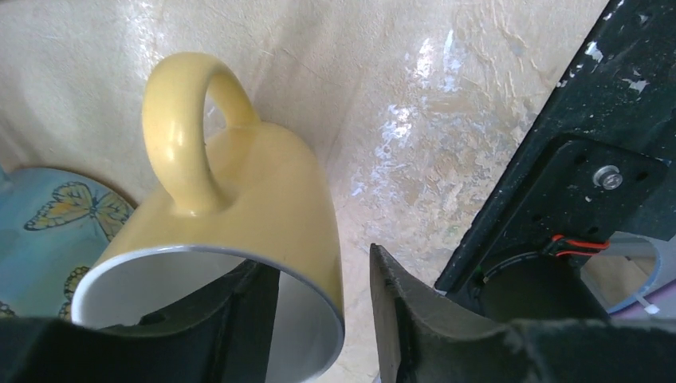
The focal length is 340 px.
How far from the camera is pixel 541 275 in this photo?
7.68 inches

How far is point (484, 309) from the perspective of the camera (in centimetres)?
22.2

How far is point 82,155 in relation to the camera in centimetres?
18.1

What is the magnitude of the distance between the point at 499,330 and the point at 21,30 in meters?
0.208

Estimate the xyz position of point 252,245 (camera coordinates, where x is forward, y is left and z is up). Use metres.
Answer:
(0.087, 0.023, -0.013)

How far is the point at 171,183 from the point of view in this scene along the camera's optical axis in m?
0.083

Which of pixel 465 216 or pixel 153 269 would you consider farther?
pixel 465 216

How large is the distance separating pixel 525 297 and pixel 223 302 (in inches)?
6.82

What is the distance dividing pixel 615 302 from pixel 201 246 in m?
0.306

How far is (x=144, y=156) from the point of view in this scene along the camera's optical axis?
18.2 cm

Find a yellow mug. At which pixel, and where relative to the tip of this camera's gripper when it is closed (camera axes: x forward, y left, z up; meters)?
(263, 199), offset (-0.044, 0.016, 0.023)

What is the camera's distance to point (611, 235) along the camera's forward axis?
213mm

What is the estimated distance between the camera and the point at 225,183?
0.336 ft

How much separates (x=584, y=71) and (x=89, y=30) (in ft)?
0.740

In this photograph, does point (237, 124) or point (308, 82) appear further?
point (308, 82)

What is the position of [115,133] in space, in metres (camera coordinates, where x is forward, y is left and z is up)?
(0.174, 0.117, 0.031)

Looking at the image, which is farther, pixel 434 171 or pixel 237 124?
pixel 434 171

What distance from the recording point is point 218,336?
0.242 feet
